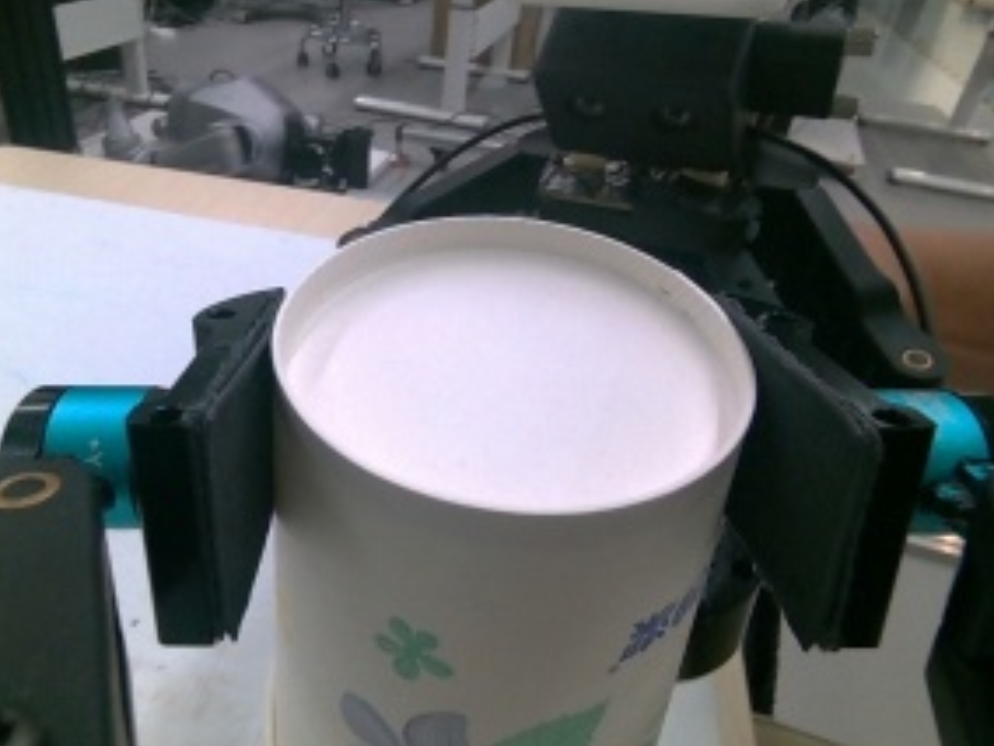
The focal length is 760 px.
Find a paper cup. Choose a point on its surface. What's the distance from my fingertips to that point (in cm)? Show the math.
Where the fingertips would meet: pixel (488, 389), depth ~ 11.4 cm
Paper cup: pixel (512, 365), depth ~ 9.1 cm
Forward = object depth - fingertip depth = 9.1 - 11.4 = -2.3 cm
Right of the fingertips ~ 0.1 cm
Down from the fingertips ~ -0.4 cm
Total distance = sqrt(forward**2 + right**2 + down**2) = sqrt((-2.3)**2 + 0.1**2 + (-0.4)**2) = 2.3 cm
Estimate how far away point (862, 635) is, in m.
0.074
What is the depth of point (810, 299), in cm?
16.0
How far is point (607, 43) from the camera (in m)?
0.152
